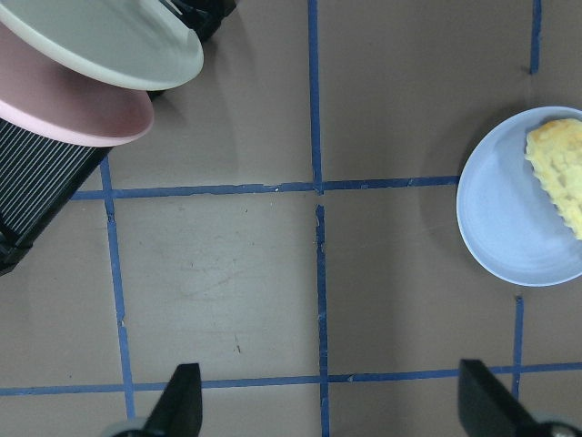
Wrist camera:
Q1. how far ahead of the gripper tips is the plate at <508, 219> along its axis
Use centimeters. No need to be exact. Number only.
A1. 34

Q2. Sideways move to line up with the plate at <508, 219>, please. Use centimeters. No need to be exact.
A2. right: 24

